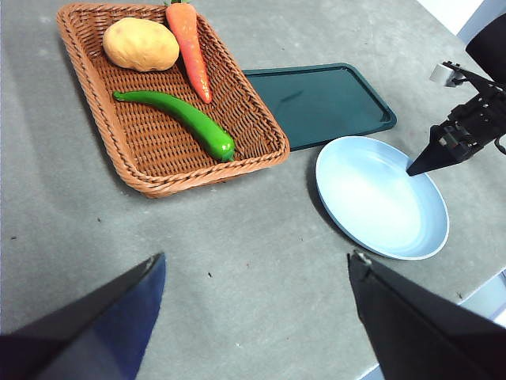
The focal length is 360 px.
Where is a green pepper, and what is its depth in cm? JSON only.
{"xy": [213, 138], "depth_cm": 41.4}
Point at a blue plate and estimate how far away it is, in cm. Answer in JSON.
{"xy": [392, 211], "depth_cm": 50.1}
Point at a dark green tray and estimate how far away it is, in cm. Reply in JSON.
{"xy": [324, 103], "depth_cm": 59.7}
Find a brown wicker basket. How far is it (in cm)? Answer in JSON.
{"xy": [156, 157], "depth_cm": 41.1}
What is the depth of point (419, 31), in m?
0.917
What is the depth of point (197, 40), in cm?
48.4
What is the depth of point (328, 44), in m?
0.723
